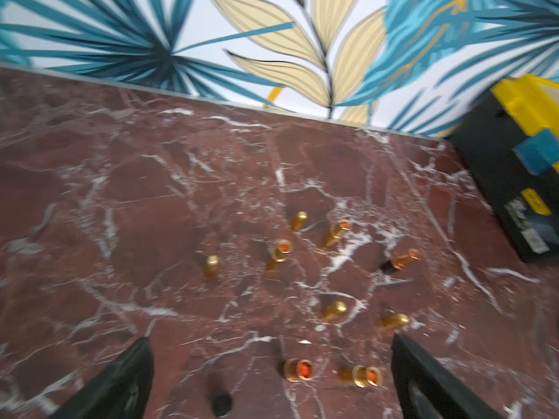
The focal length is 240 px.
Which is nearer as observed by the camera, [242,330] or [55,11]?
[242,330]

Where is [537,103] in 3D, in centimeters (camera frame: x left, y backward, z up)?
(-50.6, -49.2, 19.6)

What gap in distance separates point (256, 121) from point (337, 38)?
204 millimetres

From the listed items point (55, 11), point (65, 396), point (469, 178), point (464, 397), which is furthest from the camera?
point (469, 178)

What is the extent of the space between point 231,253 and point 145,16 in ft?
1.248

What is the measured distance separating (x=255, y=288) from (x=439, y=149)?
58.7 centimetres

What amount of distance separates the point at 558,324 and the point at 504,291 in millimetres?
107

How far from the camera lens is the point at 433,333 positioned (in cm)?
37.0

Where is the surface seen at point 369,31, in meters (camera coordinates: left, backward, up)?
(-0.164, -0.448, 0.306)

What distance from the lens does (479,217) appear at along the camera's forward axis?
539mm

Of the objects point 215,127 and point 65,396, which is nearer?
point 65,396

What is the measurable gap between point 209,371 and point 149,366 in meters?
0.208

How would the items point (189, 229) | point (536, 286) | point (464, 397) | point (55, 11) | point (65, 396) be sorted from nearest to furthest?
point (464, 397) < point (65, 396) < point (189, 229) < point (55, 11) < point (536, 286)

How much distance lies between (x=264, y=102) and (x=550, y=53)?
61.8 cm

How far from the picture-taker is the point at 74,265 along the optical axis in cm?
27.4

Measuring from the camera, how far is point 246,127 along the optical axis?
46.7cm

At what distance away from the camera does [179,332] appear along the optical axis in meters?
0.274

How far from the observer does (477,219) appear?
53.4 cm

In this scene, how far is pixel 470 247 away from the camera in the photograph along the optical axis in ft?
1.591

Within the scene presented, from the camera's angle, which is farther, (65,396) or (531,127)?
(531,127)

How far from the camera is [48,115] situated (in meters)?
0.358

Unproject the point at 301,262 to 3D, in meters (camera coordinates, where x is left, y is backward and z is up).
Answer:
(-0.032, -0.362, -0.074)

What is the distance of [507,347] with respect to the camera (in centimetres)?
39.6
